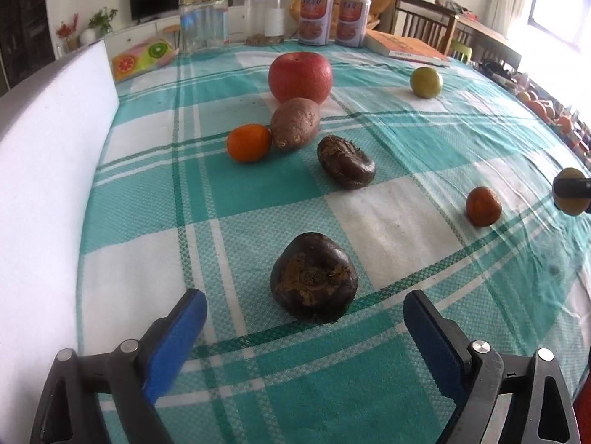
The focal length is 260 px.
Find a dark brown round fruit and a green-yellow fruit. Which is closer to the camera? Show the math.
Dark brown round fruit: at (312, 279), depth ≈ 10.9 cm
Green-yellow fruit: at (425, 80), depth ≈ 29.9 cm
Comparison: 10.9 < 29.9
Closer to the camera: dark brown round fruit
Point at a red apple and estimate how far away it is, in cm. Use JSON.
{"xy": [303, 74], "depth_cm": 21.9}
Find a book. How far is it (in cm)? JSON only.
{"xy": [413, 49], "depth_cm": 46.4}
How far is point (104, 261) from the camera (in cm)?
13.1
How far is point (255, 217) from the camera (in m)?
0.17
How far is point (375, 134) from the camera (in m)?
0.24
